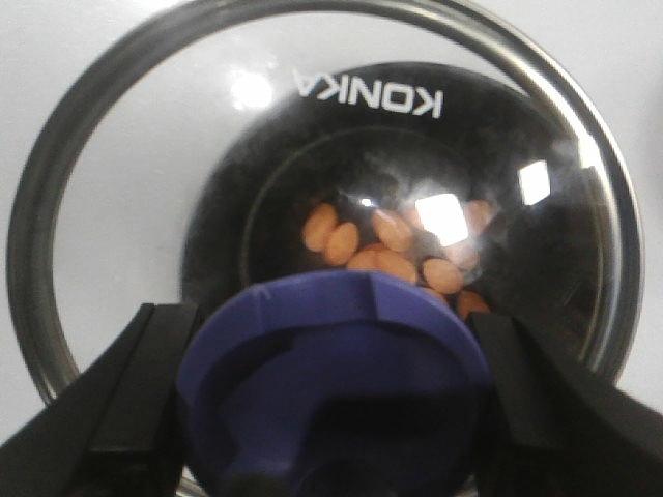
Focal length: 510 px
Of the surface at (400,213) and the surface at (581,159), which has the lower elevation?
the surface at (400,213)

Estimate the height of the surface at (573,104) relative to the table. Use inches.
3.8 in

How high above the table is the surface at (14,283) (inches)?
5.0 in

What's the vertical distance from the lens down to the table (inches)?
11.4 in

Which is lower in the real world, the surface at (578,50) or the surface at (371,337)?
the surface at (578,50)

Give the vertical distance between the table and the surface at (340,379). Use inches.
8.0 in

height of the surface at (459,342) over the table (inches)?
8.0 in

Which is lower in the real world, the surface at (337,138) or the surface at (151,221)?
the surface at (151,221)

